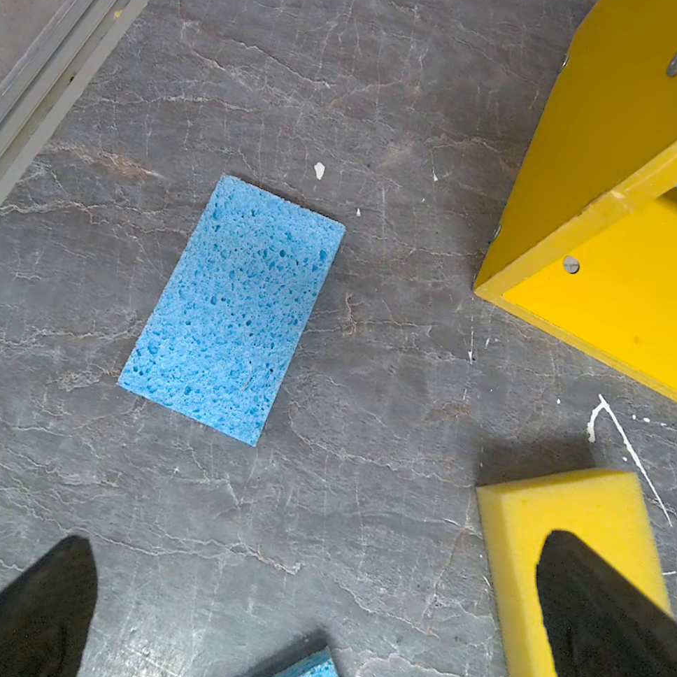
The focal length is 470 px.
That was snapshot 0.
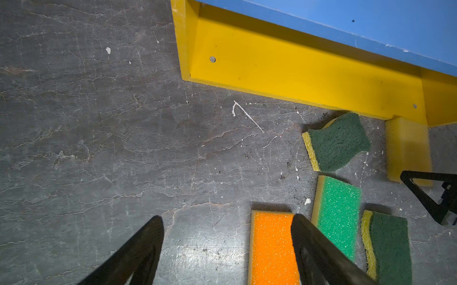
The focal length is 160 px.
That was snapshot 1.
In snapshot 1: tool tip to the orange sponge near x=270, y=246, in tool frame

0.060 m to the right, 0.136 m down and 0.068 m forward.

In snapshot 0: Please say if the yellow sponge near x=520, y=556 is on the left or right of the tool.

I'm going with right.

